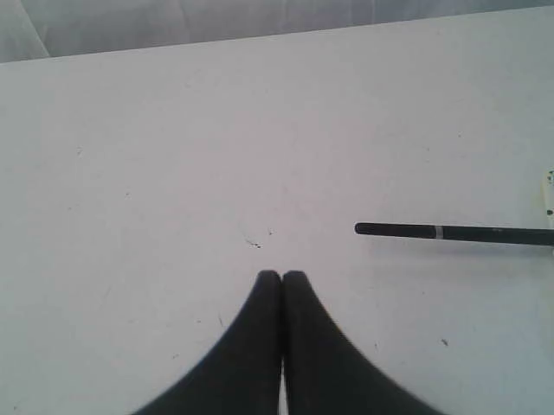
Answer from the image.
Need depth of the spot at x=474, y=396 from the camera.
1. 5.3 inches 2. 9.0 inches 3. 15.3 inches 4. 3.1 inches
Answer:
2. 9.0 inches
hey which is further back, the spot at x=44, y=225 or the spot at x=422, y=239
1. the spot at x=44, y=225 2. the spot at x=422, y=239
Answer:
1. the spot at x=44, y=225
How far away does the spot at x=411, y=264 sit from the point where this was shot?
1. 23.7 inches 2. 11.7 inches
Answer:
2. 11.7 inches
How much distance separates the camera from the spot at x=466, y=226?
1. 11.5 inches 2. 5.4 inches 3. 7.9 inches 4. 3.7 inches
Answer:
1. 11.5 inches
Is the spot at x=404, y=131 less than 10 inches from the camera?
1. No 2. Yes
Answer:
1. No
